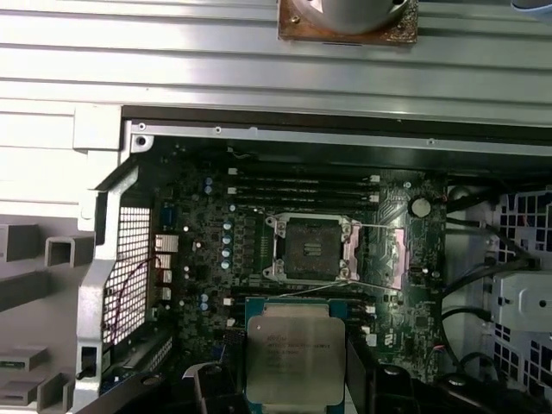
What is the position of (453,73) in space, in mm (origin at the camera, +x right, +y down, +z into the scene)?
(207, -159, 393)

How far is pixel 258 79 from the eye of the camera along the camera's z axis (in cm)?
39.4

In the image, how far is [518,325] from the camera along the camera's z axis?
0.284m

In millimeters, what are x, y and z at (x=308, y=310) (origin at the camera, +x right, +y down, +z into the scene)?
(15, 45, 153)

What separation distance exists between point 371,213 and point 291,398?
251mm

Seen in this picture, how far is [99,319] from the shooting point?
8.58 inches

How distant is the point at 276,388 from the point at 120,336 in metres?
0.176

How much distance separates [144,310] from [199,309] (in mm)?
60

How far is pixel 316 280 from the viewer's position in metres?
0.365

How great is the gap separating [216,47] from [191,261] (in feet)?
0.810

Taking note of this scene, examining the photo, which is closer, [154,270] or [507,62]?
[154,270]

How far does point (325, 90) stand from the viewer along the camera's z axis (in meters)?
0.394

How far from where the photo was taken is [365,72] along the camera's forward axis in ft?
1.292

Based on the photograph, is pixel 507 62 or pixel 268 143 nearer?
pixel 268 143

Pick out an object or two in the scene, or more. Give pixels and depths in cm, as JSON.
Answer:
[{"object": "cpu", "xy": [296, 359], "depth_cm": 14.8}]

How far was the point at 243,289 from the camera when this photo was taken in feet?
1.195

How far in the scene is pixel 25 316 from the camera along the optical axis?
1.257 ft

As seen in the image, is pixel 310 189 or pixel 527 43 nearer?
pixel 310 189
